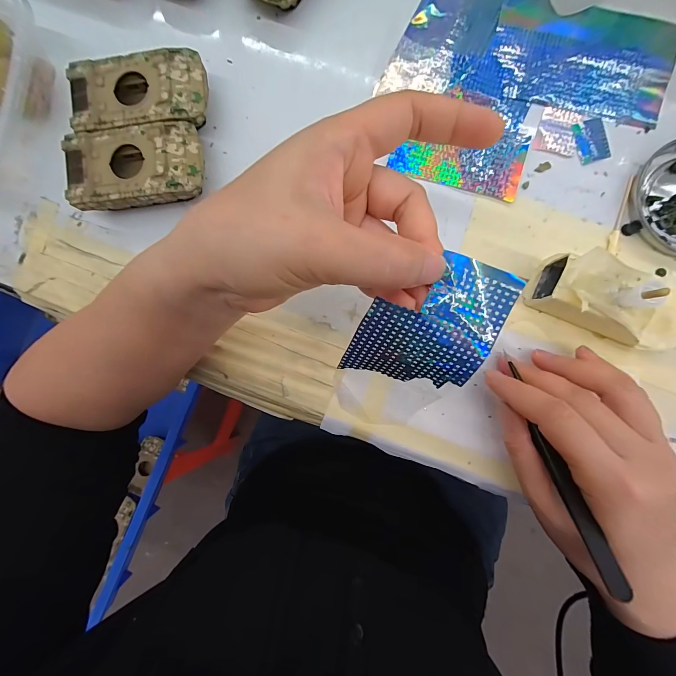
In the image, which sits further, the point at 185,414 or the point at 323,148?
the point at 185,414

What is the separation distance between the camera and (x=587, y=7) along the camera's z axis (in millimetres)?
226

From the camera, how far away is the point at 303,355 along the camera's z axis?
0.22 metres

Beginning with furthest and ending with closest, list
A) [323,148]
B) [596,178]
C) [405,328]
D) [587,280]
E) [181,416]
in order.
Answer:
[181,416]
[596,178]
[587,280]
[405,328]
[323,148]

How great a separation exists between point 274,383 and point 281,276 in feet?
0.40

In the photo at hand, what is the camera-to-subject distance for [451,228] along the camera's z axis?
8.95 inches

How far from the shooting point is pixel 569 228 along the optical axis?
223mm

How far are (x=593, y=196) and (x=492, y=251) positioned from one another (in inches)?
3.06

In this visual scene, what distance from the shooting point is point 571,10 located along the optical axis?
0.23 metres

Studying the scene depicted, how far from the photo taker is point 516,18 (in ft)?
0.75

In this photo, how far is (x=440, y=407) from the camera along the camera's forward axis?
8.82 inches

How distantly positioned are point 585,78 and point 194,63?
27.4 cm

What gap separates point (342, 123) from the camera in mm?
124

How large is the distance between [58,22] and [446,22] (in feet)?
0.94

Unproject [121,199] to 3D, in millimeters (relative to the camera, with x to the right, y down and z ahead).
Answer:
(-154, -98, 222)

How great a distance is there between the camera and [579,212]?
22.4 centimetres

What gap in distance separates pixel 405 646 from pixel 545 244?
0.29 meters

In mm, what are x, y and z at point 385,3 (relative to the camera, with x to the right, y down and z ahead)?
(35, -247, 236)

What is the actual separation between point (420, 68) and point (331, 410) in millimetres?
253

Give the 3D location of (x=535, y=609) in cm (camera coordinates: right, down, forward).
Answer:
(23.3, 32.1, 37.1)

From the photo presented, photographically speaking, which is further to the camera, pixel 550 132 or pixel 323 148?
pixel 550 132

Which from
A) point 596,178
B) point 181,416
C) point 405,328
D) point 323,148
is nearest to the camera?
point 323,148

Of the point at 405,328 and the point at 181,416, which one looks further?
the point at 181,416
